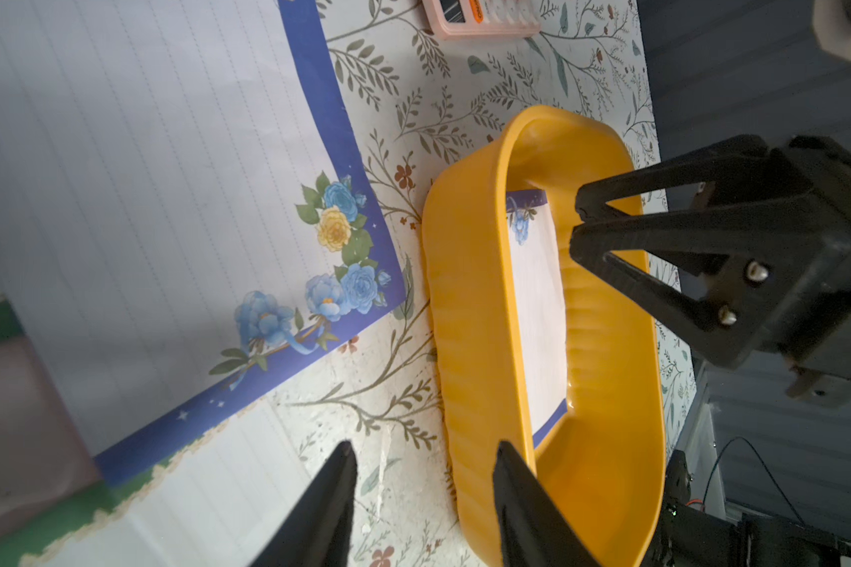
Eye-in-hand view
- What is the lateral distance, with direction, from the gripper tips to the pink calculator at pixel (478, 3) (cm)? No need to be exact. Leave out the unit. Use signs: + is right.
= 3
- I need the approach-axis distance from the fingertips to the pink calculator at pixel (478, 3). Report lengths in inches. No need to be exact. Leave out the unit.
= 7
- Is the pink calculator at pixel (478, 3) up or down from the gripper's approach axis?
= up
